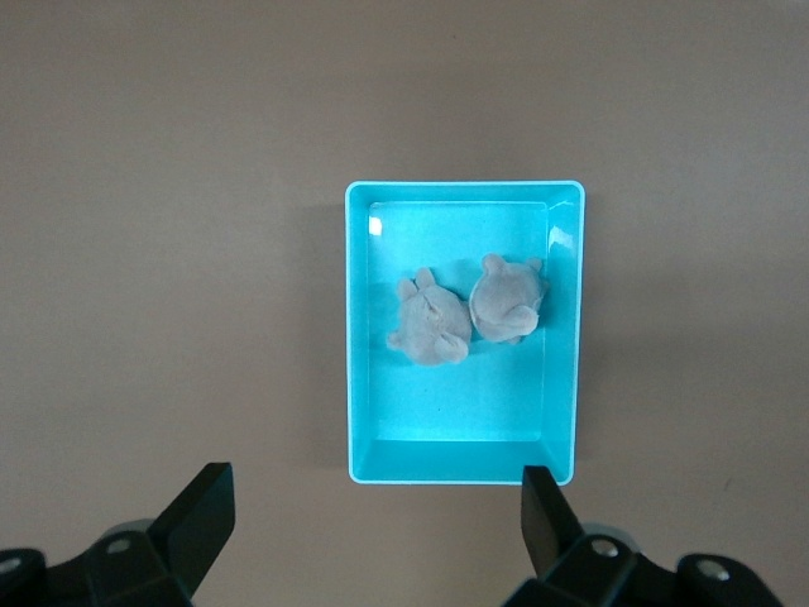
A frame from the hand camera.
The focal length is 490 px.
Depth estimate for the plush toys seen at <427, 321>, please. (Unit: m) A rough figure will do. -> 0.54 metres
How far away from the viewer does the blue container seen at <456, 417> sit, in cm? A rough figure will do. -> 63 centimetres
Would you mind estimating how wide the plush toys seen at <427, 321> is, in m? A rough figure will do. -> 0.09 metres
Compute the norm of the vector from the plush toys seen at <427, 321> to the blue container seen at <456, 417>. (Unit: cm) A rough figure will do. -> 16 centimetres
